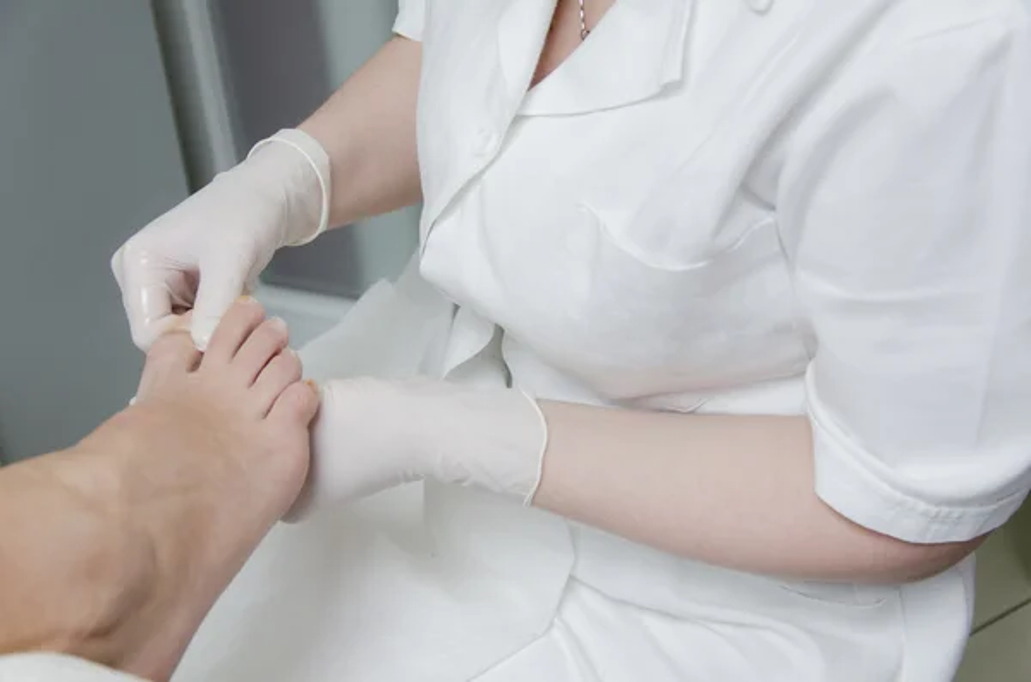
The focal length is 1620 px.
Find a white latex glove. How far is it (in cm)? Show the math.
Location: (421, 442)
Edge pixels: (311, 445), (545, 432)
Span in the image = √((545 - 311)² + (445 - 432)²) = 234 px
Actual span ≈ 13.0 cm
Distance from the camera = focal length · actual span / span in the image = 1620 · 13.0 / 234 = 90.0 cm
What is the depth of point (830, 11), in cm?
76.9
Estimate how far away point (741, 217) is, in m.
0.821
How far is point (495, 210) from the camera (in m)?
0.885
